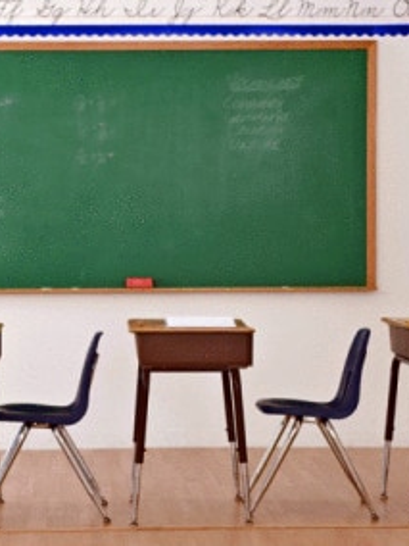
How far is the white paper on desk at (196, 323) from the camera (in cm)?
608.6
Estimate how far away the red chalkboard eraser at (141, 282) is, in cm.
788.7
